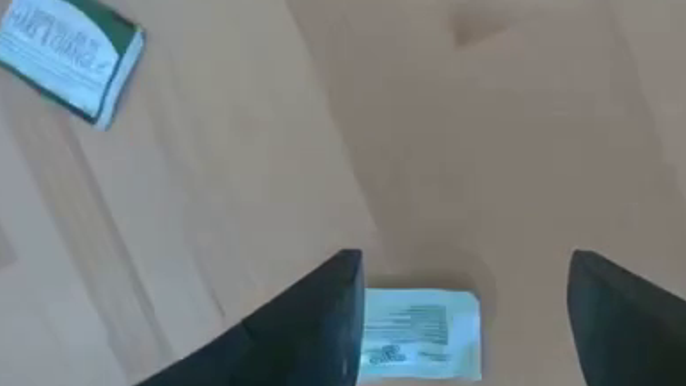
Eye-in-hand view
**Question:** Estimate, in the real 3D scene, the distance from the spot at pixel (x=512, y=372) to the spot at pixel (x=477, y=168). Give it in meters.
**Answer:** 0.072 meters

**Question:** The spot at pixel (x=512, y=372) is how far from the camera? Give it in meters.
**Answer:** 0.194 meters

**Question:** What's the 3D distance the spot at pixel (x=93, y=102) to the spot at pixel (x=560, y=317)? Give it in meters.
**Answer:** 0.179 meters

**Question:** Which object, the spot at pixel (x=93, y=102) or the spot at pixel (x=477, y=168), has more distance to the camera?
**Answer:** the spot at pixel (x=93, y=102)

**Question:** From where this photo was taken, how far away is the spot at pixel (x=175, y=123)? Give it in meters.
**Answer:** 0.212 meters

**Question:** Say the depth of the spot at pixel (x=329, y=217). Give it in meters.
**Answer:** 0.202 meters

